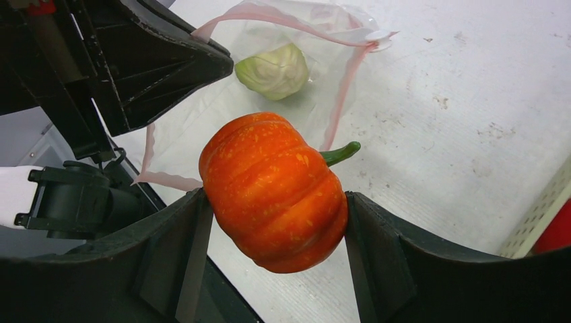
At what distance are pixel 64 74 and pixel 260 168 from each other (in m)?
0.084

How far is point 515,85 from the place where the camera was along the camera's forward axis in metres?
0.346

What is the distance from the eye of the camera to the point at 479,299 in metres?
0.052

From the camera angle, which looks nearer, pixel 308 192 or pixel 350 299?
pixel 308 192

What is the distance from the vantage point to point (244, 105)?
0.450m

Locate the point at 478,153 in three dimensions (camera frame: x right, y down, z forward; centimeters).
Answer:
(22.6, -0.9, 33.6)

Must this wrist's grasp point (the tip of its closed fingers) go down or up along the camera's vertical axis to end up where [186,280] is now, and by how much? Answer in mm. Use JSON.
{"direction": "down", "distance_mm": 26}

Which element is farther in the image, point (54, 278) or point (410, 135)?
point (410, 135)

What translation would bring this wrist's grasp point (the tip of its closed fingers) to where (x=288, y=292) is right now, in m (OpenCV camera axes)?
(0.009, 0.141, 0.203)

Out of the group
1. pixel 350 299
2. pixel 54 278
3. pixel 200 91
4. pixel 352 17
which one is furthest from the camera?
pixel 200 91

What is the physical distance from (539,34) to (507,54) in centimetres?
4.3

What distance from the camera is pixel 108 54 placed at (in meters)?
0.126

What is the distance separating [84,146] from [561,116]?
0.447m

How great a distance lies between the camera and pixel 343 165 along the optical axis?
0.378 meters

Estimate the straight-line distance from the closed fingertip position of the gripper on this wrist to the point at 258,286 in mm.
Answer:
258

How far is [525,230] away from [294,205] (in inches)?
10.58

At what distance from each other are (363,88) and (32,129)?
0.621 metres

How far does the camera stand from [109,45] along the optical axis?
0.403ft

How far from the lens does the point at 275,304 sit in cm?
35.2

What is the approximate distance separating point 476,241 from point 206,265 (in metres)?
0.326

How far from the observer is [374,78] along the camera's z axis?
0.401 meters

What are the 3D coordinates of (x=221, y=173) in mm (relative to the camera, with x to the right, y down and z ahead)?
(-26, 5, 125)

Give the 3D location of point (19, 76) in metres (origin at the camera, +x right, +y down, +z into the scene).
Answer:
(-0.092, -0.030, 0.101)

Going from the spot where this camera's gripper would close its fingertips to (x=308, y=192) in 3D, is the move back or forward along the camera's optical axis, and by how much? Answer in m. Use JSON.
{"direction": "back", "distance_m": 0.029}

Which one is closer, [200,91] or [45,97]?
[45,97]

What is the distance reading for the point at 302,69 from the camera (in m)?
0.378

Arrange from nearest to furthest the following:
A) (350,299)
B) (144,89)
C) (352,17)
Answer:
(144,89)
(350,299)
(352,17)
